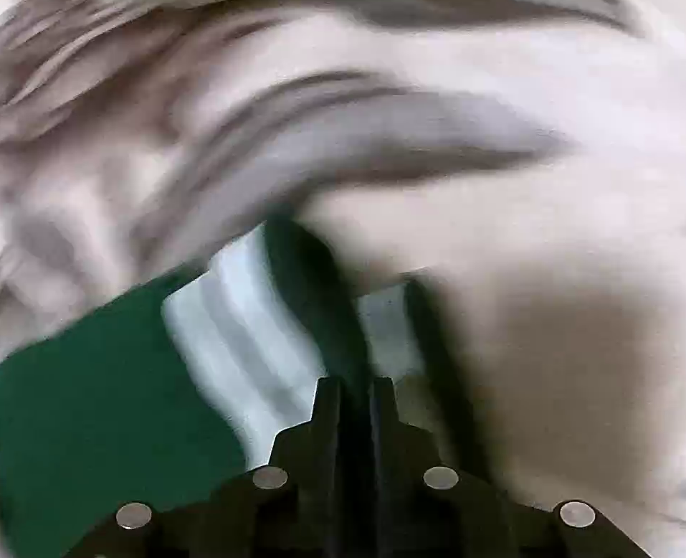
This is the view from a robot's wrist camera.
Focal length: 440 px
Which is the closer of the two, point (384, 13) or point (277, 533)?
point (277, 533)
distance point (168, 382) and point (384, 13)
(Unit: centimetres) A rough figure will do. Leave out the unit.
18
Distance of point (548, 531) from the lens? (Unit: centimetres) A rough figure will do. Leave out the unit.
7
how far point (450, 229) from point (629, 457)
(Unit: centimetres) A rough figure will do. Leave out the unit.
12
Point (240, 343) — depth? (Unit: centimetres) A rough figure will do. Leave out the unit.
14
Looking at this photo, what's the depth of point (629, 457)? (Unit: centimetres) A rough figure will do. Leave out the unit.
14
